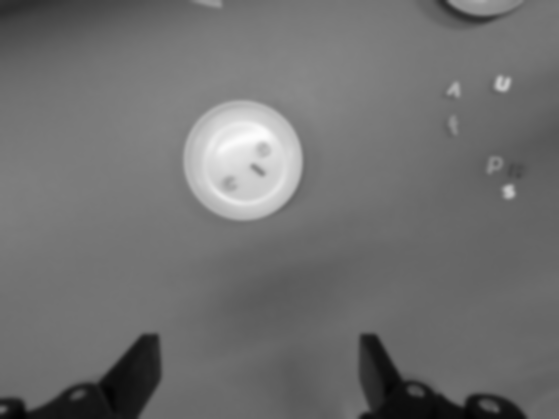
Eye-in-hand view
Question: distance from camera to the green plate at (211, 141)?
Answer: 57.7cm

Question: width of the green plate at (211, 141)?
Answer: 19.8cm

